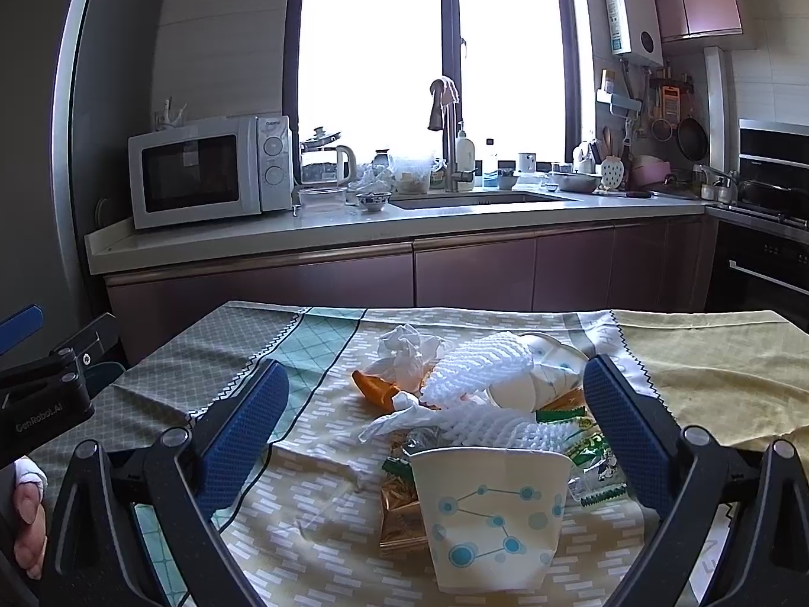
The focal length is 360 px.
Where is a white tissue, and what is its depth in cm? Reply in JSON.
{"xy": [406, 352], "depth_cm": 32.7}
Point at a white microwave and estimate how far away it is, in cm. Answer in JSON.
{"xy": [212, 167], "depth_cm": 74.9}
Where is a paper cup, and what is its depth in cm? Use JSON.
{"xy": [492, 507], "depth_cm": 14.7}
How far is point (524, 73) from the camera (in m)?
1.569
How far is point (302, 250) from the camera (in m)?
0.709
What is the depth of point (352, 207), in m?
0.944
